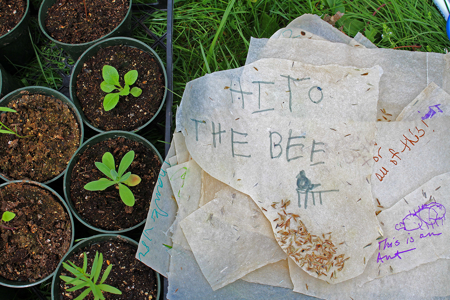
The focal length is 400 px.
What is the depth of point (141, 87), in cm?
43.1
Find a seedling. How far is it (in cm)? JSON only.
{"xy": [116, 176], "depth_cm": 37.7}
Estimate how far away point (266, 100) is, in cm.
41.3
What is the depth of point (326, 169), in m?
0.40
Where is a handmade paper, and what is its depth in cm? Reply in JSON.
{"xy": [294, 152], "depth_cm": 40.7}
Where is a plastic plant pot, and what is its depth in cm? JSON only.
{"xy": [76, 159], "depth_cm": 41.7}
